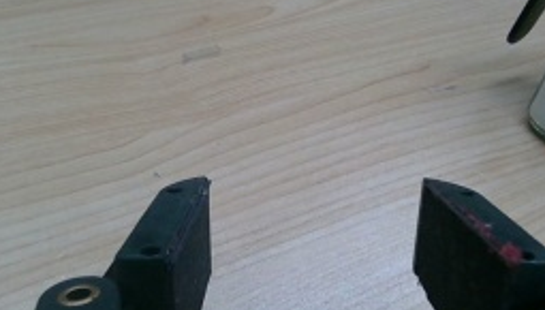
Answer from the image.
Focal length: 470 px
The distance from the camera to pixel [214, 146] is 197mm.
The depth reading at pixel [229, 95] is 225mm.
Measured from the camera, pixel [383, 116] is 219mm away.
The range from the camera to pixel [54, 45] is 250mm.
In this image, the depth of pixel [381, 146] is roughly 203mm.
